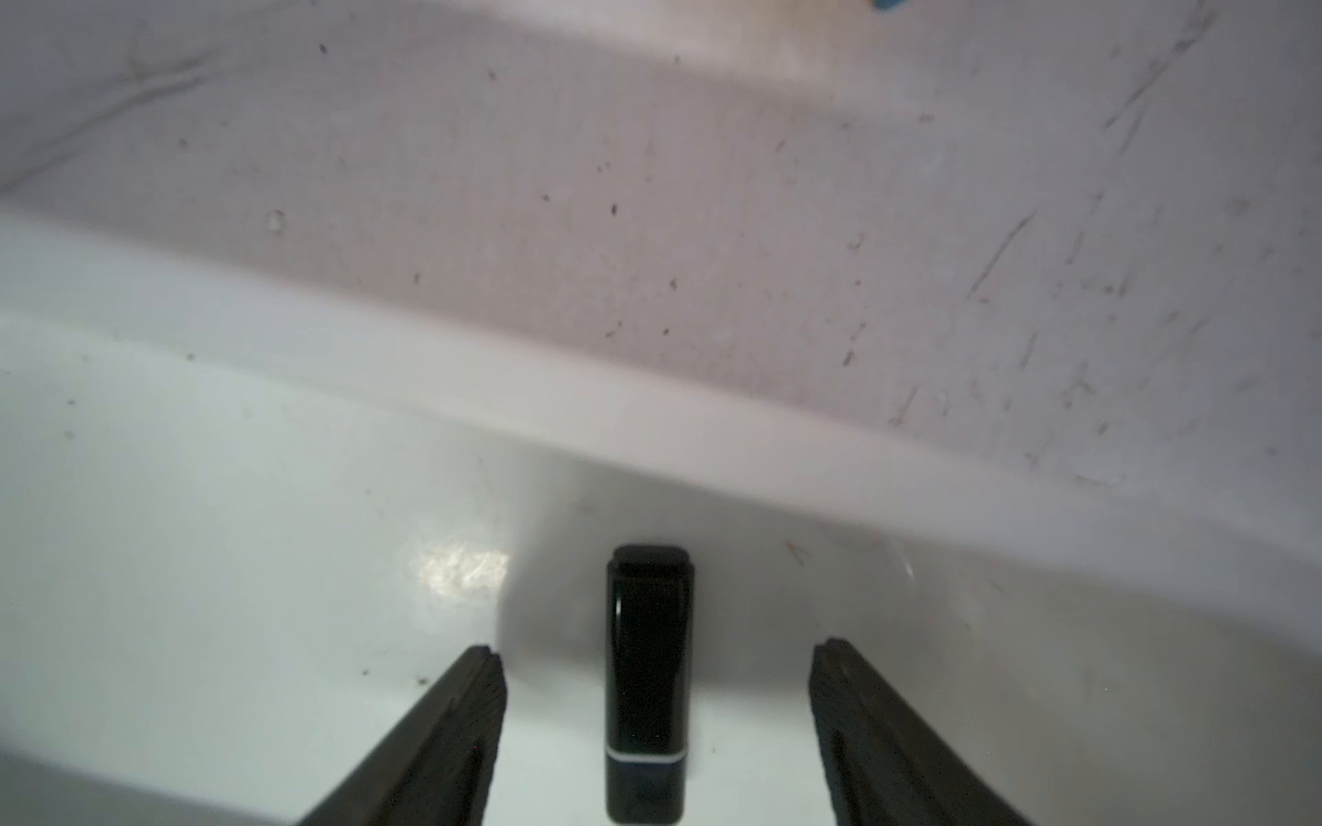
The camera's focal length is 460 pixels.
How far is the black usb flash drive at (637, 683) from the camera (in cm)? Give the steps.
Physical span ≈ 1.7 cm
Edges: (606, 683), (690, 685)
Span in pixels = √((690 − 606)² + (685 − 683)²) = 84 px
Depth = focal length × physical span ÷ span in pixels = 460 × 1.7 ÷ 84 = 9.3 cm
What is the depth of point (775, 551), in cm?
9.9
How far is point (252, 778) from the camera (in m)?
0.109
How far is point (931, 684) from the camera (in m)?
0.104
